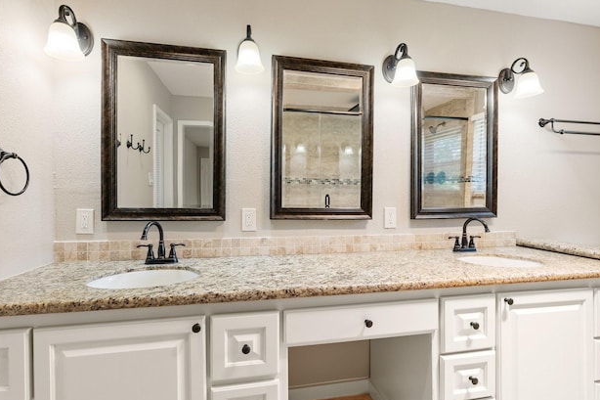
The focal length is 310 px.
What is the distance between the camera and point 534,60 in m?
2.05

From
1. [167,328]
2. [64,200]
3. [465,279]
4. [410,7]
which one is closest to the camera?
[167,328]

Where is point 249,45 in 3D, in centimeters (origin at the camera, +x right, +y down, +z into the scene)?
(-24, -75, 153)

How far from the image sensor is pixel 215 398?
104 cm

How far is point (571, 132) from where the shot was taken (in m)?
2.06

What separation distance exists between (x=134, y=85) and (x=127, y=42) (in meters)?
0.20

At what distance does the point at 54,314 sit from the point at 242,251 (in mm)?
832

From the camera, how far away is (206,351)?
1050 mm

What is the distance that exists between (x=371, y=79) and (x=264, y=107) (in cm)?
64

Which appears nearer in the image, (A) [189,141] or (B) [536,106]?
(A) [189,141]

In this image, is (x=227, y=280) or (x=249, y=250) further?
(x=249, y=250)

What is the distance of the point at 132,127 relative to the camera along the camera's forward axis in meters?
1.56

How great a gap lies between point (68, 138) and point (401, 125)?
1732 millimetres

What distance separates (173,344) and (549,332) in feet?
4.86

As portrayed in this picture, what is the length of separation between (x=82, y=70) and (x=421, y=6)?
1.88 metres

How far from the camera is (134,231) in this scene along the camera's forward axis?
157 cm

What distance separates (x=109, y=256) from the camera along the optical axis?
1.53 metres

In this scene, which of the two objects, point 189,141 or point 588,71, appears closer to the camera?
point 189,141

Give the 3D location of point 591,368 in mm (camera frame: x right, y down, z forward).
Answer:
(1255, 723, 1348)

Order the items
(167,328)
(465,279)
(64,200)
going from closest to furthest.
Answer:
1. (167,328)
2. (465,279)
3. (64,200)

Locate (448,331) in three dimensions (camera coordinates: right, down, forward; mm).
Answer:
(579, 512, 1227)

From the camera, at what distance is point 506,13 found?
78.8 inches

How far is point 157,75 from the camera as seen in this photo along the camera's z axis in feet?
5.20
